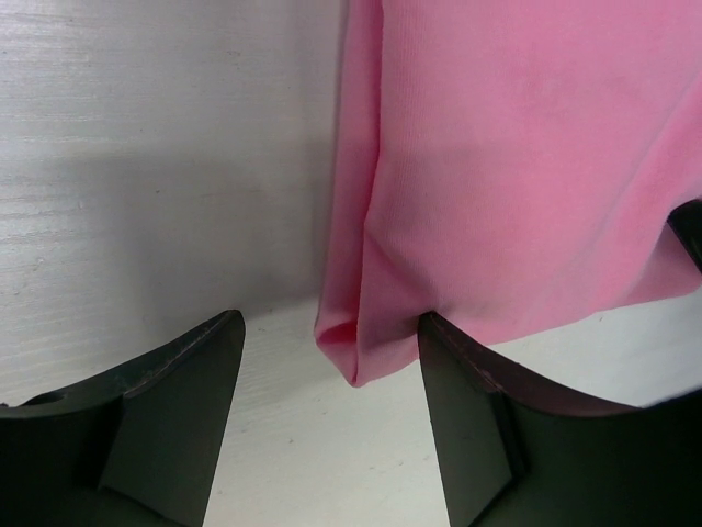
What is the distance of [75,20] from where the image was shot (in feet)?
0.307

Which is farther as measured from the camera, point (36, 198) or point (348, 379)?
point (348, 379)

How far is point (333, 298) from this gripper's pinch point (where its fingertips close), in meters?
0.008

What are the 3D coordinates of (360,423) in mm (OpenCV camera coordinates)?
(7, 74, 207)

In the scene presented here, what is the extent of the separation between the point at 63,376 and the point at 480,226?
0.468 feet

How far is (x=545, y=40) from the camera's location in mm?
123

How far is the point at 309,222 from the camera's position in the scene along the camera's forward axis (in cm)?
14.1

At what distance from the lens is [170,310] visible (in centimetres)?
13.8

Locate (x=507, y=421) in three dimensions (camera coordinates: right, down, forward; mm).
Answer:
(27, 25, 72)

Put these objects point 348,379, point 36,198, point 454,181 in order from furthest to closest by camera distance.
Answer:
point 348,379 > point 454,181 > point 36,198

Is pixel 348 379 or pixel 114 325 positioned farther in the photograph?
pixel 348 379

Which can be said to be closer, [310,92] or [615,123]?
[310,92]

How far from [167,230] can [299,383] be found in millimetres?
85

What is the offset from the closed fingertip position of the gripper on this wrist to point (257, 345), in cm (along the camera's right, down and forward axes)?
(-2.8, 1.1, 0.9)

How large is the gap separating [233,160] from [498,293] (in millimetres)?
100

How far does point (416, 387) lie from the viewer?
0.209 meters

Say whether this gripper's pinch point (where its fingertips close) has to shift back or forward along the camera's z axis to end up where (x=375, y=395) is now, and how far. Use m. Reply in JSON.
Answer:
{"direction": "forward", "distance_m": 0.051}

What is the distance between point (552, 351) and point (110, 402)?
0.232 metres

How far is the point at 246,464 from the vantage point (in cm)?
19.0

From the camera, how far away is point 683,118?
0.513 ft

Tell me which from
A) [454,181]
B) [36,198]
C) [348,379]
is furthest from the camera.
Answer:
[348,379]

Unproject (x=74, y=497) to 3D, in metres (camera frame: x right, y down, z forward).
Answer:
(-0.039, 0.033, 0.061)

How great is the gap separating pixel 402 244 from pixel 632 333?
21.4 cm

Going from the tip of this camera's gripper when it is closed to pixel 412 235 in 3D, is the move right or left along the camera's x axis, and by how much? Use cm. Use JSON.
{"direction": "right", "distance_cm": 2.6}

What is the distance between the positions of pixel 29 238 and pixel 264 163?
6.6 centimetres

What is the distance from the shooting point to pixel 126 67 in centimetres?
10.1

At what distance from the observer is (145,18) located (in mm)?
98
